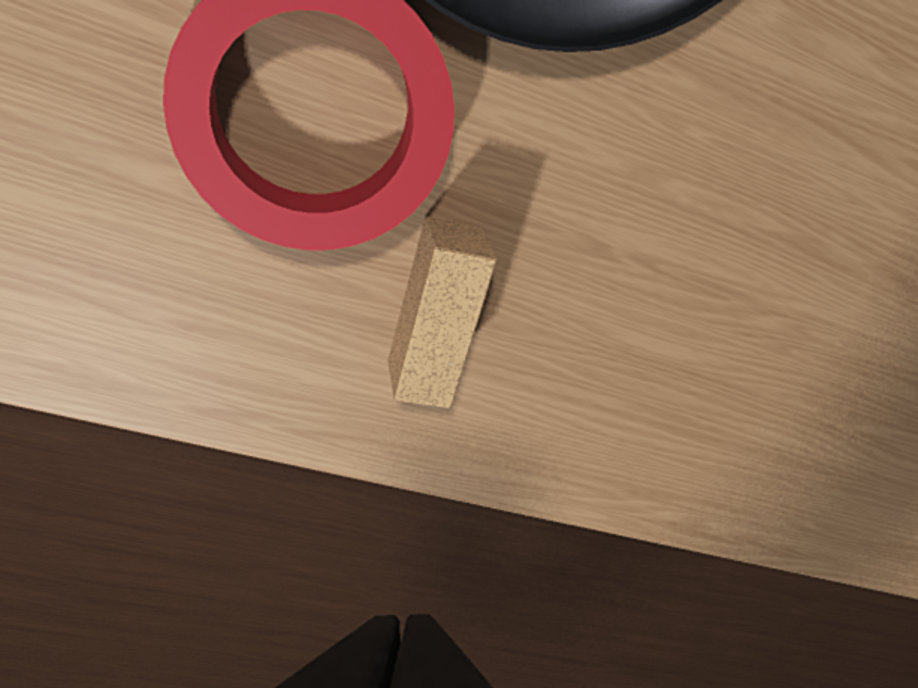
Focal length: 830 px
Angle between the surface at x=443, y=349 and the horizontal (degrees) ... 0
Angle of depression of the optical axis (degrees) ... 60
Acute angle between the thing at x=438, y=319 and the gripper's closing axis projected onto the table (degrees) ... 73
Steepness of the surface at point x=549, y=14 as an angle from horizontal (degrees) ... 29
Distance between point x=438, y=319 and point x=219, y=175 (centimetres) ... 10
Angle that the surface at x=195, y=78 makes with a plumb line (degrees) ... 90
